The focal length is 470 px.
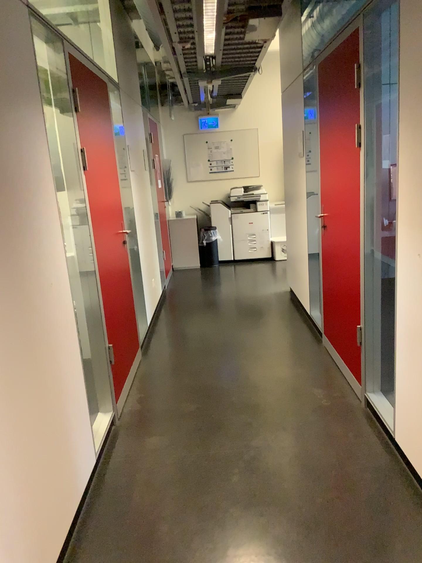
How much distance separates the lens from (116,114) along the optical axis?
3701mm

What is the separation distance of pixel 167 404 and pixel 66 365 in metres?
1.14

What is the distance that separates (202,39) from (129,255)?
1.61 m

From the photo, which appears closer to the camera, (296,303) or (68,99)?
(68,99)

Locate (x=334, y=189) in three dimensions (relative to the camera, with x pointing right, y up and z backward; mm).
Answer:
(792, 550, -2988)

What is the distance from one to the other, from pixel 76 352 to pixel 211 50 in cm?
213

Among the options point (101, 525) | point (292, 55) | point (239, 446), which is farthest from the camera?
point (292, 55)

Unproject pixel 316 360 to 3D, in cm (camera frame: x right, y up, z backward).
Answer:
(79, -63, -348)

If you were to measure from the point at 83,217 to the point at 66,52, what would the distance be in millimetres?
829

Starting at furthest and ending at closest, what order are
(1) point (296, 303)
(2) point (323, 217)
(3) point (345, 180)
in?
(1) point (296, 303), (2) point (323, 217), (3) point (345, 180)

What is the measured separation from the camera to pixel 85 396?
7.79 feet

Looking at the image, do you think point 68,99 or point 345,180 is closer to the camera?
point 68,99

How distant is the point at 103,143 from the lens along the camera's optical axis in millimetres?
3051

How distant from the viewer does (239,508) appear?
6.68 ft

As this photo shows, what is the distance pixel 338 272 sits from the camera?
118 inches

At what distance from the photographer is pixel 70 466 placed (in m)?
1.99

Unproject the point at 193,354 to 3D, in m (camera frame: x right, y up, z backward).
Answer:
(-0.13, -0.64, -3.77)

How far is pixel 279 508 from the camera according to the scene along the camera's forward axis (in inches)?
79.5

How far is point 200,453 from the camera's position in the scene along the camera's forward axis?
8.04 feet

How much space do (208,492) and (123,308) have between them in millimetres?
1520

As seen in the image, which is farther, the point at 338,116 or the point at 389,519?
the point at 338,116

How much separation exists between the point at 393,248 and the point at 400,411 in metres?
0.82

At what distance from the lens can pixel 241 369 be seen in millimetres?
3424
